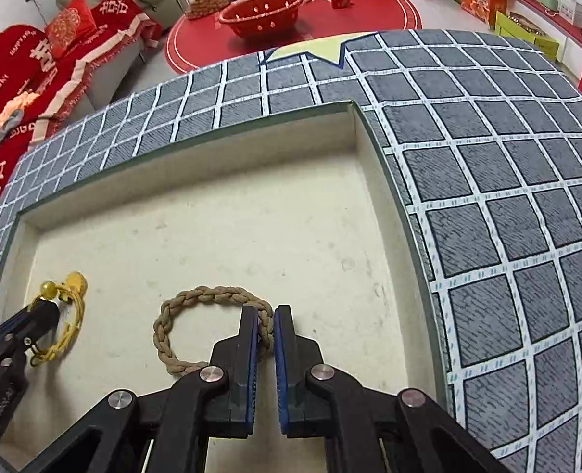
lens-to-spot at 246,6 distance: 52.3 cm
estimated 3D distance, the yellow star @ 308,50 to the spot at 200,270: 22.8 cm
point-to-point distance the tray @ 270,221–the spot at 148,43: 221.0 cm
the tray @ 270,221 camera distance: 15.7 cm
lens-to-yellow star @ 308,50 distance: 24.4 cm
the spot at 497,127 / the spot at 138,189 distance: 25.2 cm
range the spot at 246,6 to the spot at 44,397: 75.9 cm
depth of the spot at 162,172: 16.9 cm
